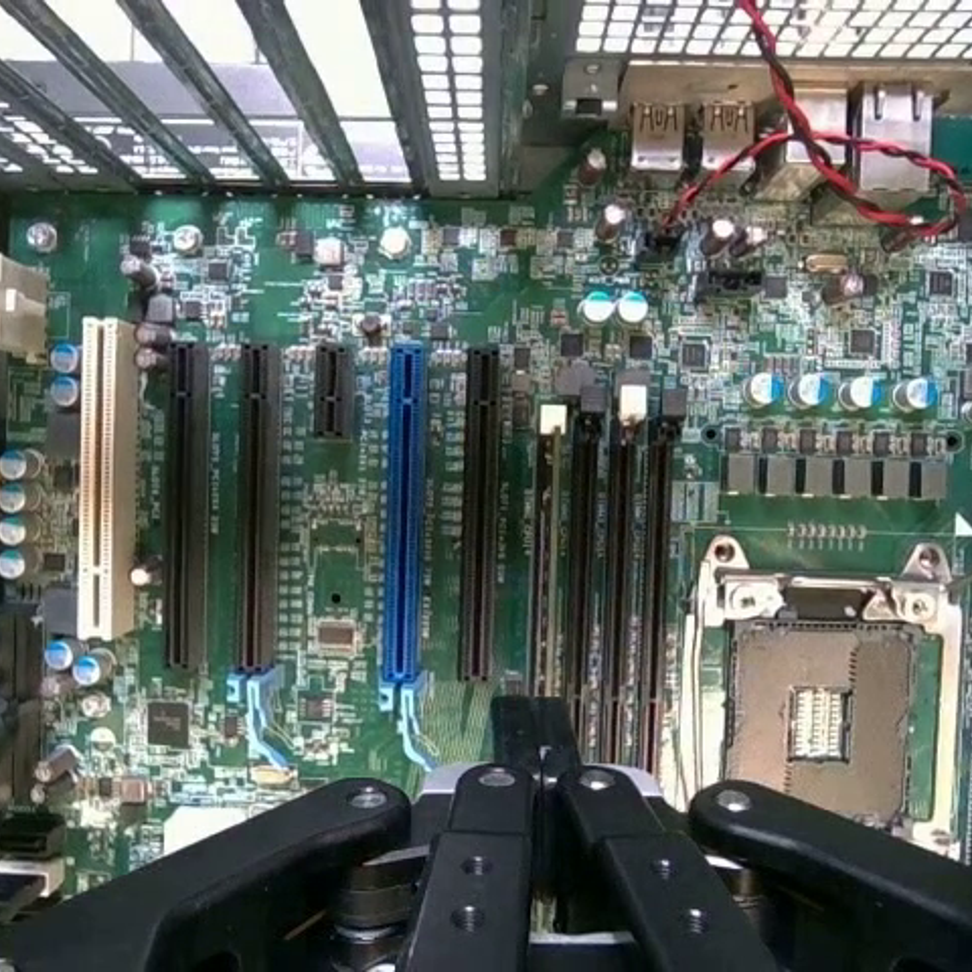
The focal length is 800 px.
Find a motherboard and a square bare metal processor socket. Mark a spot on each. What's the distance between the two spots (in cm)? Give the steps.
Motherboard: at (325, 610), depth ~ 22.6 cm
Square bare metal processor socket: at (825, 709), depth ~ 22.0 cm
Difference across the image ~ 14.2 cm
Depth difference = 22.6 - 22.0 = 0.6 cm
Straight-line distance = sqrt(difference across the image**2 + depth difference**2) = sqrt(14.2**2 + 0.6**2) = 14.2 cm
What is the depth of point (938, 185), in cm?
21.7
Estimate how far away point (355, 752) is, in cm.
22.6
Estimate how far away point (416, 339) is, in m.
0.223
